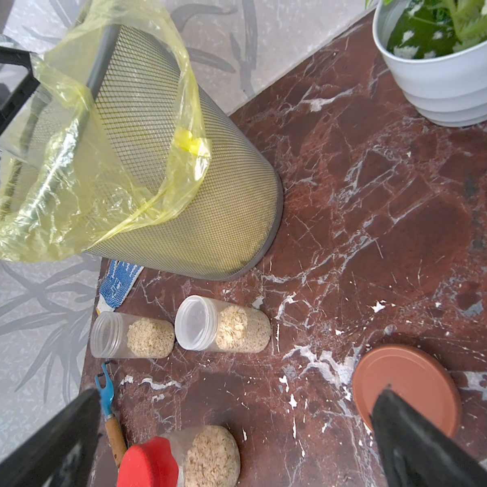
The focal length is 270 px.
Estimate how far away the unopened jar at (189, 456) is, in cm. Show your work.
Physical span: about 13.5 cm
Opposite edges: (123, 456), (239, 456)
Apparent span = 239 - 123 = 116 px
Distance = focal length * physical span / apparent span = 270 * 13.5 / 116 = 31.4 cm
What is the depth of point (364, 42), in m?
0.393
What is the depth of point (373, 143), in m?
0.343
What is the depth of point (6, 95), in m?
0.217
